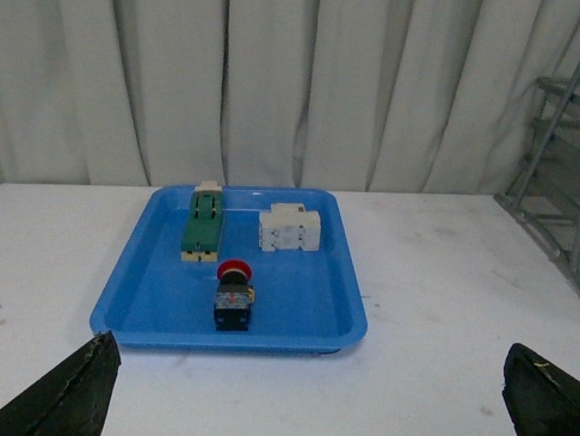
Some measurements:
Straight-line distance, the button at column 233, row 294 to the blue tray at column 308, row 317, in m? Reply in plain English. From the button at column 233, row 294 to the blue tray at column 308, row 317 it is 0.087 m.
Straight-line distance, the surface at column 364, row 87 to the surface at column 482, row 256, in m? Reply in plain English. From the surface at column 364, row 87 to the surface at column 482, row 256 it is 0.275 m.
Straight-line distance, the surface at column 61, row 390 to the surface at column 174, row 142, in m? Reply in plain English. From the surface at column 61, row 390 to the surface at column 174, row 142 it is 0.671 m.
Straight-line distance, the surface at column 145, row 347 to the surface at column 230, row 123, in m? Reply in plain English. From the surface at column 145, row 347 to the surface at column 230, row 123 it is 0.371 m.
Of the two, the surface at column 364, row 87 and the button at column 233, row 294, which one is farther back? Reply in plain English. Depth comparison of the surface at column 364, row 87 and the button at column 233, row 294: the farther is the surface at column 364, row 87.
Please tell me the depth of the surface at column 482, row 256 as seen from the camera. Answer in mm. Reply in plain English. Along the camera's viewing axis, the surface at column 482, row 256 is 635 mm out.
